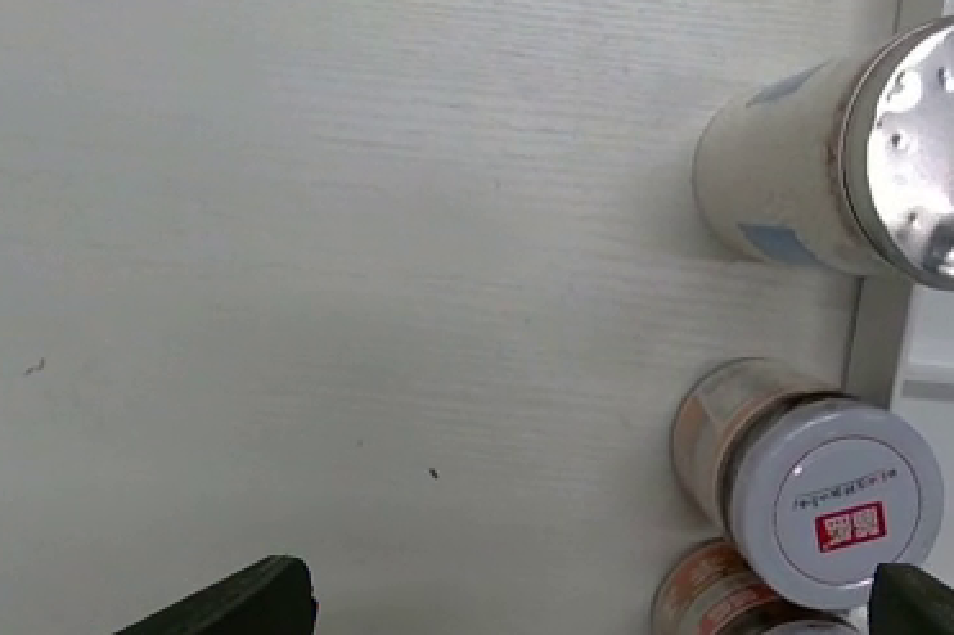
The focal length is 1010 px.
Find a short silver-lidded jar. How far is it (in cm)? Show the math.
Location: (939, 158)
Opposite edges: (865, 56), (952, 290)
Size in the image = √((952 - 865)² + (290 - 56)²) = 250 px
Physical size ≈ 5.4 cm
Distance = focal length × physical size / size in the image = 1010 × 5.4 / 250 = 21.8 cm
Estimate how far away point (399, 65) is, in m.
0.33
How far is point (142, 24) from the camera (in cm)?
31.1
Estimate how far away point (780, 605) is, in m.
0.32
